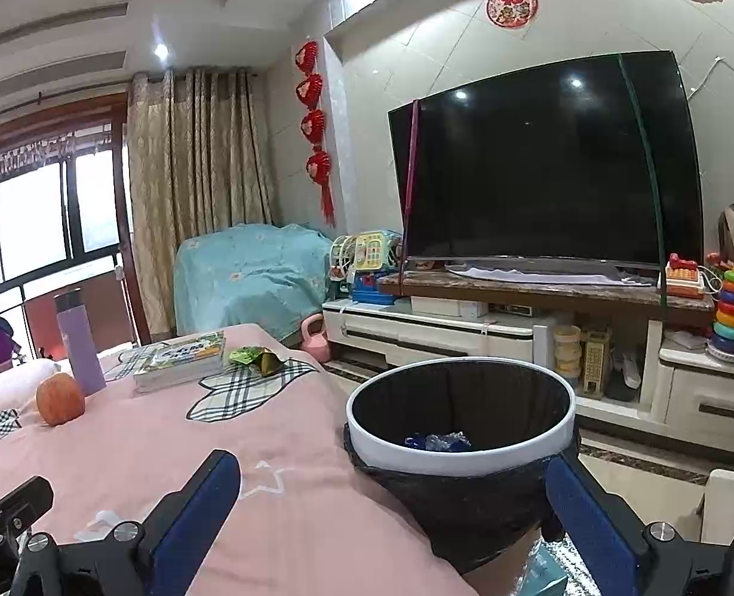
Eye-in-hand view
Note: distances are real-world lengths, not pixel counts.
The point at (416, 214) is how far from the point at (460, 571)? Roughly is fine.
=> 146 centimeters
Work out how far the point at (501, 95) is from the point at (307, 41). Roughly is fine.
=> 150 centimeters
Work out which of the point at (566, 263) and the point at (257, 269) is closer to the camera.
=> the point at (566, 263)
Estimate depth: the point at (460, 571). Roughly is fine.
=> 22 centimeters
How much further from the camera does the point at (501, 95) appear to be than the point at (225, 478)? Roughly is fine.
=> 104 centimeters
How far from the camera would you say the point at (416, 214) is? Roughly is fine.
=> 156 centimeters
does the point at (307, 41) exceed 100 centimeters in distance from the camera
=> yes
